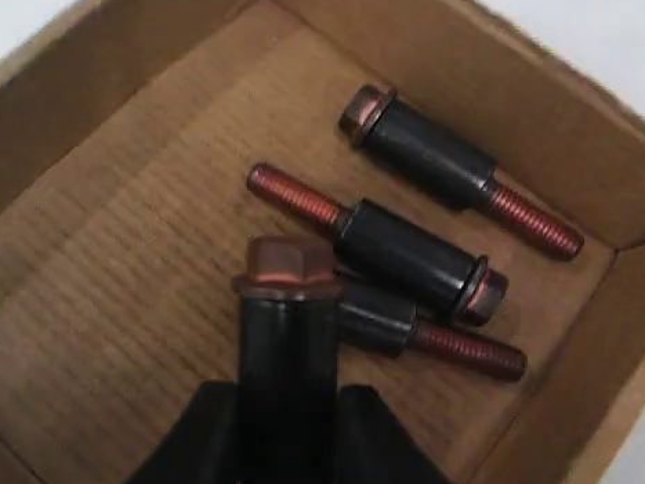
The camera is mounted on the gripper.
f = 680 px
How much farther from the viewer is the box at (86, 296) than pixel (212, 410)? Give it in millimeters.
~76 mm.
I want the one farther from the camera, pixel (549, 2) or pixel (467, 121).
Pixel (549, 2).
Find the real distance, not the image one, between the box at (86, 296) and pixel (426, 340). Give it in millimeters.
~89 mm.
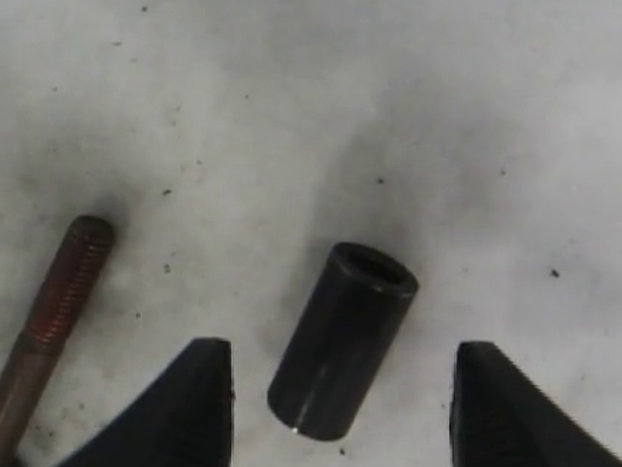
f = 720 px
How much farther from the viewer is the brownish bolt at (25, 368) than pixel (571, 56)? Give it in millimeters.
~33 mm.
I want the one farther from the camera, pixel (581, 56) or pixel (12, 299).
Pixel (12, 299).
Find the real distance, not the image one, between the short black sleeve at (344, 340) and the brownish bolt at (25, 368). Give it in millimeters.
~72 mm.
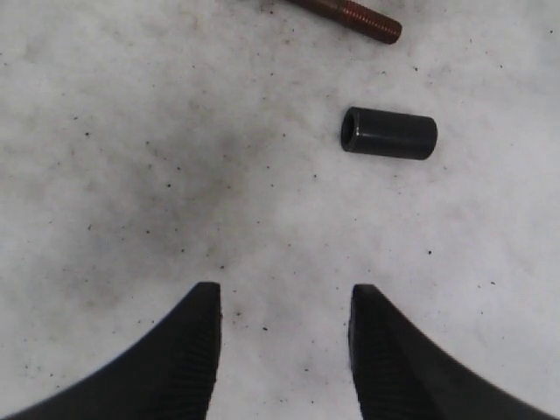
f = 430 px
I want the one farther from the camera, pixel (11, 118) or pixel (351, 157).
Pixel (351, 157).
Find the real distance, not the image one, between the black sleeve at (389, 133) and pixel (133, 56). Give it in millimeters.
~100 mm.
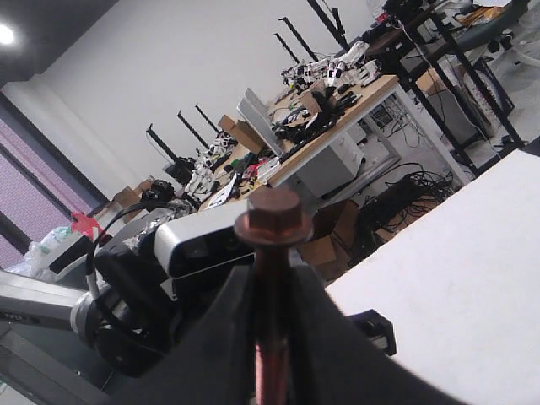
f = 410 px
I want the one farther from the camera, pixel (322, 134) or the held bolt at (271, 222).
Pixel (322, 134).
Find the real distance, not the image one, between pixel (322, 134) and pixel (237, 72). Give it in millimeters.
~3350 mm.
